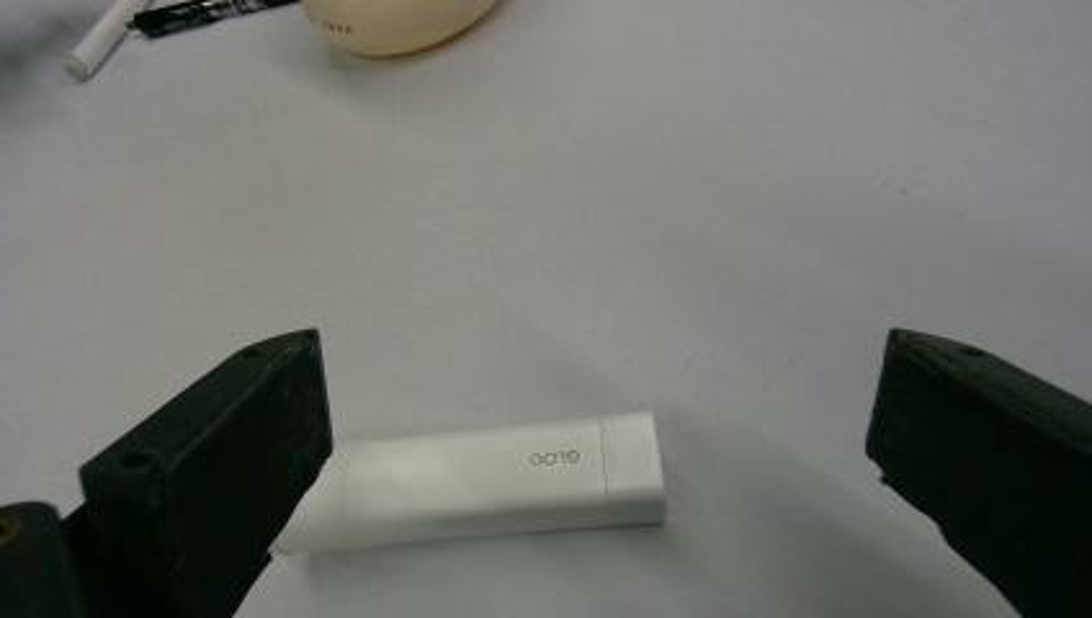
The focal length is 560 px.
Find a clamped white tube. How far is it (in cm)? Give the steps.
Pixel: (560, 475)
Endpoints: (462, 432), (470, 533)
Apparent size = √((470 − 462)² + (533 − 432)²) = 101 px
True size ≈ 2.2 cm
Depth = focal length × true size / apparent size = 560 × 2.2 / 101 = 12.2 cm
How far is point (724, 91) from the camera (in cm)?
19.6
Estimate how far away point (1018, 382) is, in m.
0.069
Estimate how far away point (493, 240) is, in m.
0.180
